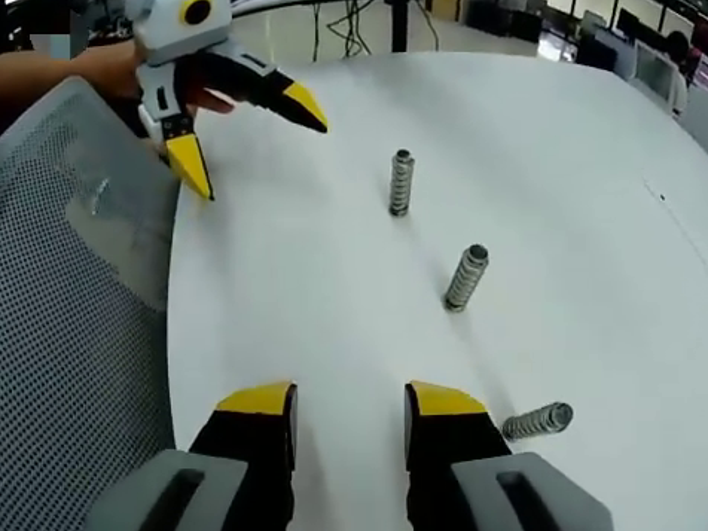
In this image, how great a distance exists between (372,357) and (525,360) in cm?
10.1

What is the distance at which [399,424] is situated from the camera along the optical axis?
162 millimetres

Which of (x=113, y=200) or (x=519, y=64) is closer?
(x=113, y=200)

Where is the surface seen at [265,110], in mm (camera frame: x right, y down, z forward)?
(-120, -212, 383)

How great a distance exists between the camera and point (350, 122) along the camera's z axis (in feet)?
1.15

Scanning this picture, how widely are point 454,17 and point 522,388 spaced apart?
524.3 cm

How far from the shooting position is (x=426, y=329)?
196mm

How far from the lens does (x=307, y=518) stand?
0.13m

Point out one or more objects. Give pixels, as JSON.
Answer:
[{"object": "grey mesh chair seat", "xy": [45, 342]}]

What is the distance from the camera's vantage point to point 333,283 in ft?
0.72

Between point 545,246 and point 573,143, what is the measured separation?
22.8 cm

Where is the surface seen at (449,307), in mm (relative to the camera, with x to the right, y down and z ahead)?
(64, 28, 202)

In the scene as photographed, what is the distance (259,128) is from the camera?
35.4 centimetres

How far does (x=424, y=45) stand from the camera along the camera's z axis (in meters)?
2.61

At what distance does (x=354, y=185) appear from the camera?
28.1 centimetres

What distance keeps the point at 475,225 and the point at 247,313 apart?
190 mm

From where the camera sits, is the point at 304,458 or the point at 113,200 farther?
the point at 113,200
